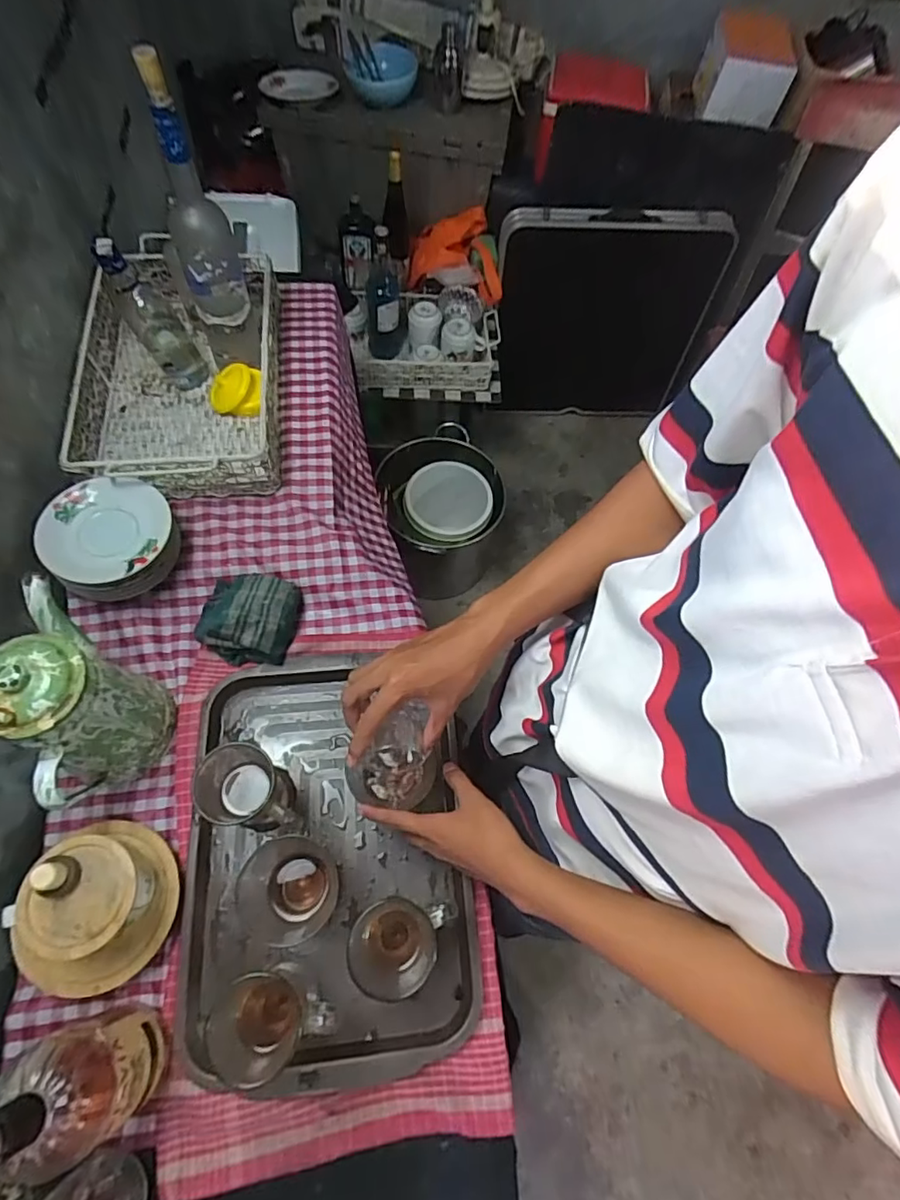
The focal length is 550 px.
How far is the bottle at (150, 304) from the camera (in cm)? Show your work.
Edge pixels: (93, 240), (202, 386)
Actual size ≈ 25.2 cm
Size in the image = sqrt((202 - 93)^2 + (386 - 240)^2) = 182 px
Depth = focal length * actual size / size in the image = 550 * 25.2 / 182 = 76.2 cm
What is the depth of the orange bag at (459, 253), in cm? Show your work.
Edge pixels: (482, 207), (482, 301)
Actual size ≈ 25.0 cm
Size in the image = 301 - 207 = 94 px
Depth = focal length * actual size / size in the image = 550 * 25.0 / 94 = 146.3 cm
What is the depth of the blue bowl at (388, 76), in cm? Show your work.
Edge pixels: (344, 68), (418, 68)
Actual size ≈ 17.4 cm
Size in the image = 418 - 344 = 74 px
Depth = focal length * actual size / size in the image = 550 * 17.4 / 74 = 129.3 cm
